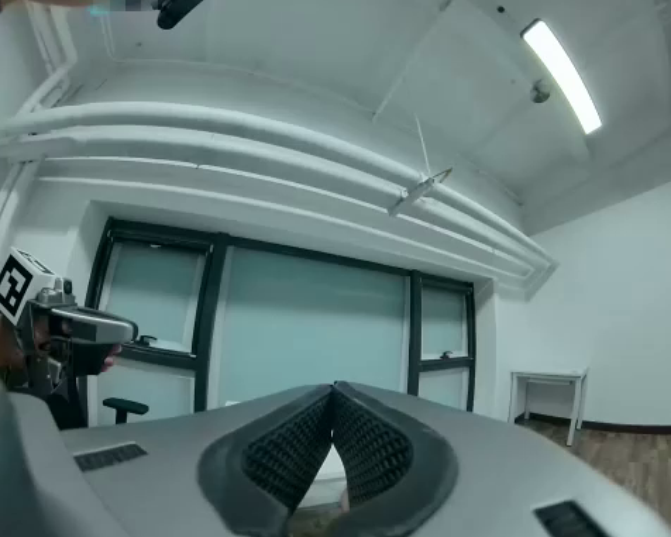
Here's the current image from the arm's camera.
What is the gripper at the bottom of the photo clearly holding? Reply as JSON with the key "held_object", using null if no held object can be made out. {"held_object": null}
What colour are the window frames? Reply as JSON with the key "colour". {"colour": "black"}
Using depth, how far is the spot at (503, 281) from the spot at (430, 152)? 175 cm
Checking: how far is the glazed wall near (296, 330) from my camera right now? 158 cm
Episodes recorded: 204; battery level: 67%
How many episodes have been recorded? 204 episodes have been recorded.
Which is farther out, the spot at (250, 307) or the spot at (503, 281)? the spot at (503, 281)
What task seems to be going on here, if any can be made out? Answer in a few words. No clear task visible
